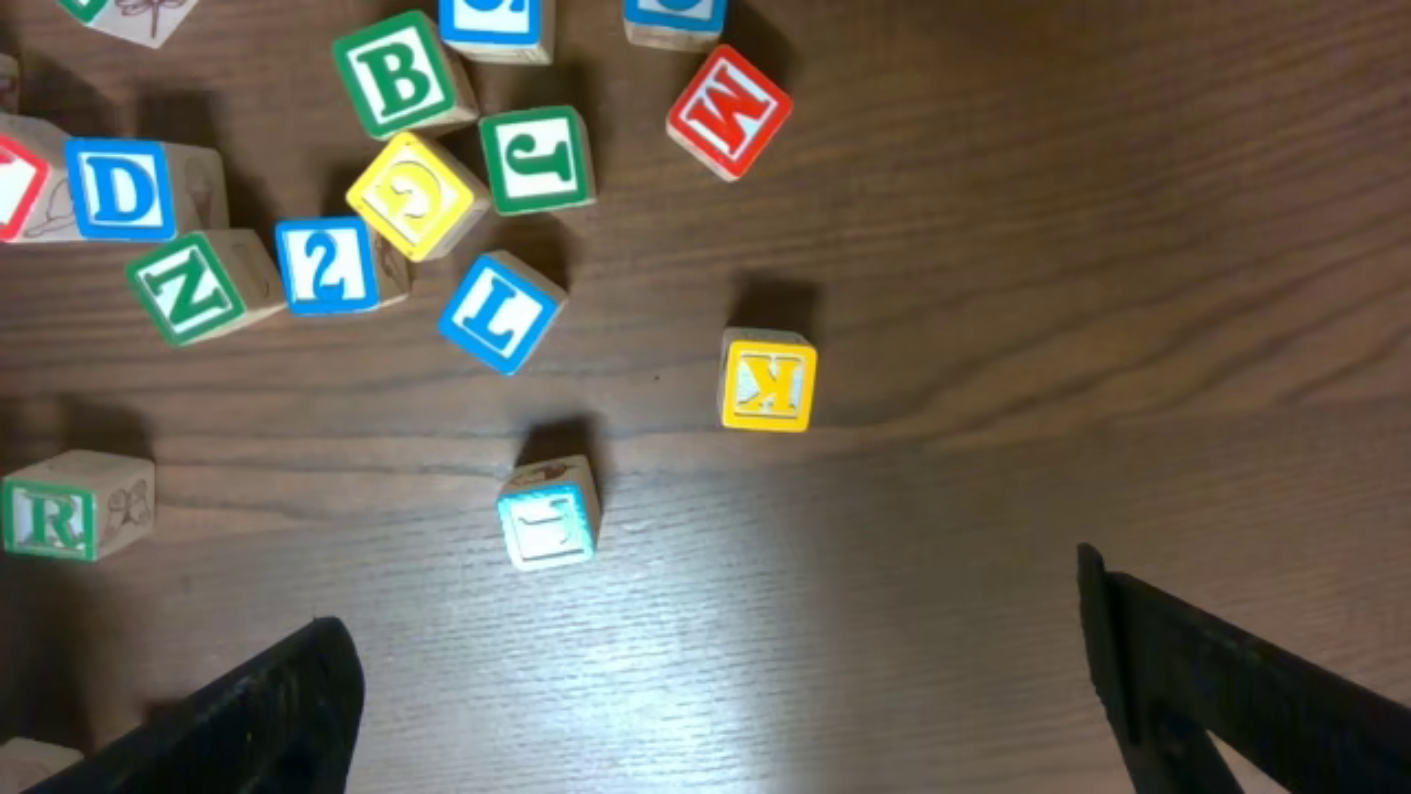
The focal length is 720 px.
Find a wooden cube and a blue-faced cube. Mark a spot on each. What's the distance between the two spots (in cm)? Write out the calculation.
Wooden cube: pixel (80, 499), depth ≈ 24.4 cm
Blue-faced cube: pixel (552, 510), depth ≈ 25.3 cm
Gap across the image ≈ 16.2 cm
Depth gap = 25.3 - 24.4 = 0.9 cm
Distance = sqrt(gap across the image^2 + depth gap^2) = sqrt(16.2^2 + 0.9^2) = 16.2 cm
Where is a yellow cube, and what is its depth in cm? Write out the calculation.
Position in the image: (419, 195)
Edge pixels: (384, 236), (453, 159)
Size in pixels = sqrt((453 - 384)^2 + (236 - 159)^2) = 103 px
True size ≈ 3.3 cm
Distance from the camera = focal length * true size / size in pixels = 720 * 3.3 / 103 = 23.1 cm
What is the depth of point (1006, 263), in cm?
26.9
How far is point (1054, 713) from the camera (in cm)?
31.8
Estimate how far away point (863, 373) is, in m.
0.277
